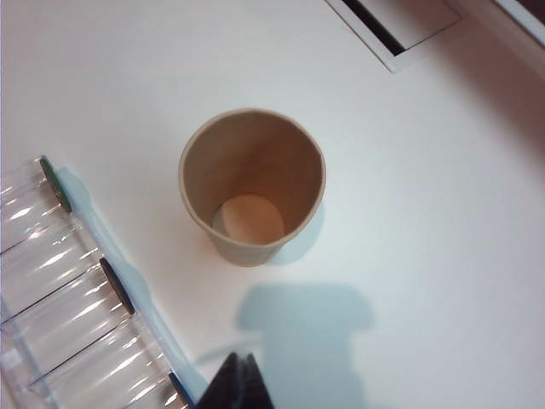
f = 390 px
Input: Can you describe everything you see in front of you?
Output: I'm looking at a white surface with a tan, empty-looking cup standing on it. On the left is a row of clear, shiny compartments or containers with dark pieces along the edge, and a dark, blurry object pokes in at the bottom. There is also a rectangular, dark-edged recess or panel near the top right, and soft bluish shadows fall on the surface.
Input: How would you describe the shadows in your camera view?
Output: Soft and bluish
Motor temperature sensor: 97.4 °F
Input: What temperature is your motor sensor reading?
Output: 97.4 °F
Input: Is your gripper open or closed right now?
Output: I can't tell from this view, because only a dark, blurry shape shows at the bottom edge.
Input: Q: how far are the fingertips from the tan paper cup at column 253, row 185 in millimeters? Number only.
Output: 184
